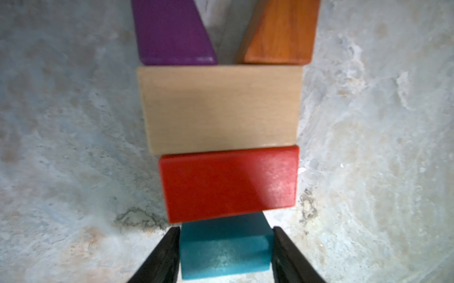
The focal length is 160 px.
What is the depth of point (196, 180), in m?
0.07
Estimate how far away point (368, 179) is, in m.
0.11
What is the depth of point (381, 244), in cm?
13.4
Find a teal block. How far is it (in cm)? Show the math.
Location: (223, 249)
Edge pixels: (179, 251), (273, 240)
Size in the image = √((273 − 179)² + (251 − 240)²) = 95 px
Real size ≈ 4.6 cm
Depth = focal length × real size / size in the image = 160 × 4.6 / 95 = 7.7 cm
